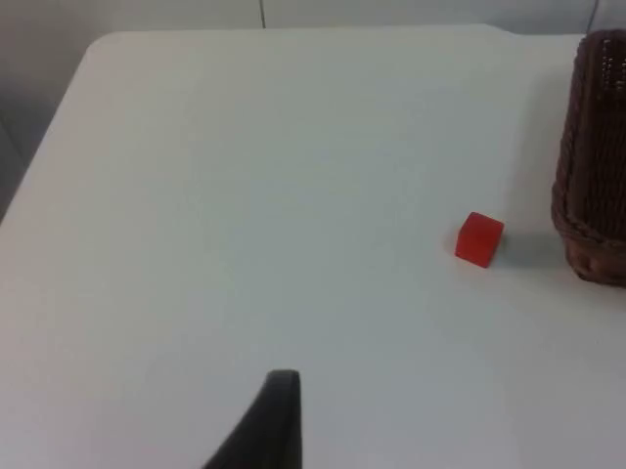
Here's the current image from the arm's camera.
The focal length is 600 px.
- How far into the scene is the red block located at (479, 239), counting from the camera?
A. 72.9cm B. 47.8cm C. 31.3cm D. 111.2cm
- B
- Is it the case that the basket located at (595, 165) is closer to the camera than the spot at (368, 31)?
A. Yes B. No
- A
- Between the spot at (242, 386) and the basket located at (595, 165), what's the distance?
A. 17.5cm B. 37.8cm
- B
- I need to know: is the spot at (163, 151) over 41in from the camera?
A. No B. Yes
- A
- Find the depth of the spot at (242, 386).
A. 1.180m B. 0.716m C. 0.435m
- C
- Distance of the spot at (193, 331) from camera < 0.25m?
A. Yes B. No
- B
